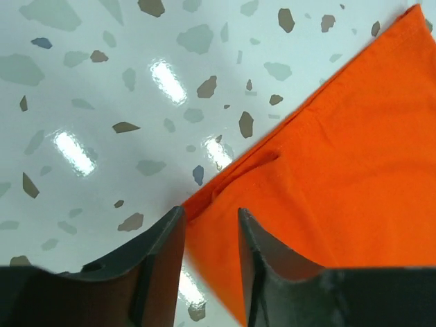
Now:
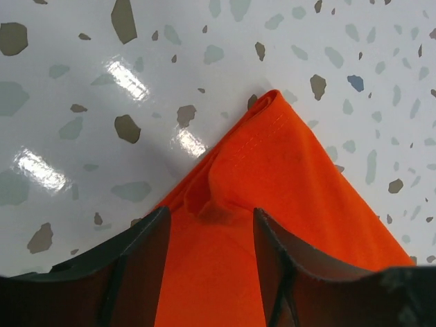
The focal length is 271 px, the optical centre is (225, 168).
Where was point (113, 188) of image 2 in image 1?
[265, 63]
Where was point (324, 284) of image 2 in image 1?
on the gripper
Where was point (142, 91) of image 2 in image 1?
out of view
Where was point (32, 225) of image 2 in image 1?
[204, 74]
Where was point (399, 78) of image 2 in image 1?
out of view
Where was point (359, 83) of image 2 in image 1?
out of view
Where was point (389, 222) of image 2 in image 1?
out of view
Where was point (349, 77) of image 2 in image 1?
out of view
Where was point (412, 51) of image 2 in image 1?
out of view
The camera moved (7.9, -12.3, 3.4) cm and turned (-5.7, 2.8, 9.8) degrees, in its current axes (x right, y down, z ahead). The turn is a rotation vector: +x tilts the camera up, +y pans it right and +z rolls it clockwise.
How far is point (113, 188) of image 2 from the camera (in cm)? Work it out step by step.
In image 1: (265, 63)
Lens distortion: small
Corrected for the turn = (265, 63) rotated by (5.7, -2.8, -9.8) degrees = (232, 27)
Parallax in y = 27 - 188 = -161 px
Pixels from centre = 27 - 168 = -141 px
Depth = (focal length · move down - pixels from centre · move ahead) / parallax = (271 · (-12.3) - (-141) · 3.4) / (-161) = (-3333.3 - (-479.4)) / (-161) = -2853.9 / (-161) = 17.7 cm
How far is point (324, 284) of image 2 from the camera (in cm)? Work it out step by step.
In image 1: it moves with the camera, so can't triangulate
Depth by eye ≈ 4.5 cm
